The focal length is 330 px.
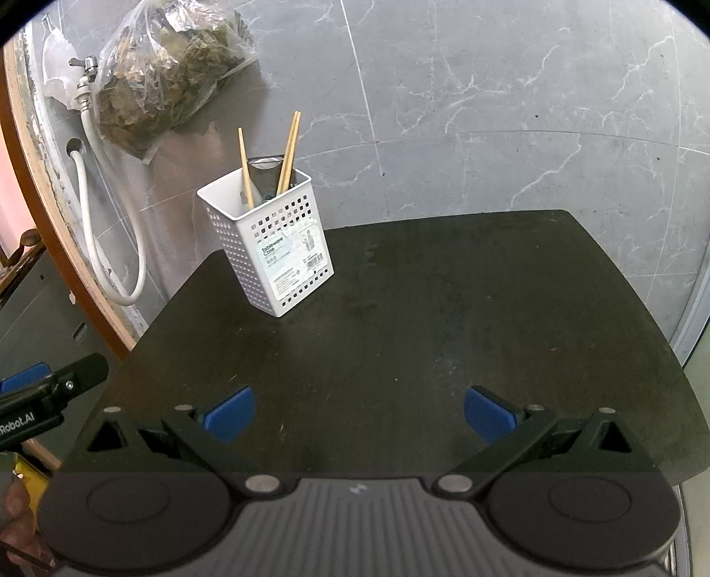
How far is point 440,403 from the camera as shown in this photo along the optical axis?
267mm

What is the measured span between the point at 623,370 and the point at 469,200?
1.219 ft

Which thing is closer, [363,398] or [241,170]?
[363,398]

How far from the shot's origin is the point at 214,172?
0.54m

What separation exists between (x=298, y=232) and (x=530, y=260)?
0.30 metres

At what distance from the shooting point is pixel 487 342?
306 mm

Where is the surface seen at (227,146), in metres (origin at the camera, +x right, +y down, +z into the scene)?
(-0.233, -0.283, 0.505)

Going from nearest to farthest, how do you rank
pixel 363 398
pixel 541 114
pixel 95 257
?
pixel 363 398
pixel 541 114
pixel 95 257

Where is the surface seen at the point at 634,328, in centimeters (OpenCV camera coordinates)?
(29.5, 2.4, 26.2)

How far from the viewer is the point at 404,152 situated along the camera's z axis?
479 mm

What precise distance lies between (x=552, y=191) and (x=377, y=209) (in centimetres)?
30.7

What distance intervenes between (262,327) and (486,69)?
48.5cm

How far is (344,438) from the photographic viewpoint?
25.9 cm

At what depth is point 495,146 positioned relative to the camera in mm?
443

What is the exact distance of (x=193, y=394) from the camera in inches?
12.89

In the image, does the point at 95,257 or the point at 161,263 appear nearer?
the point at 95,257

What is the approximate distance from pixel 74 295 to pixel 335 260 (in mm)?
707

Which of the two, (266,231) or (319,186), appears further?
(319,186)

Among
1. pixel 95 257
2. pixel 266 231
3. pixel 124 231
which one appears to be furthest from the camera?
pixel 124 231

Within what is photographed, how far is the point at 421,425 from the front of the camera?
0.25m

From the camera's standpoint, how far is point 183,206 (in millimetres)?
594

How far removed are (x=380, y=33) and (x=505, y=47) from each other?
7.28 inches

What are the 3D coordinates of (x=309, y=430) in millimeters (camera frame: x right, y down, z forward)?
(-43, 108, 271)
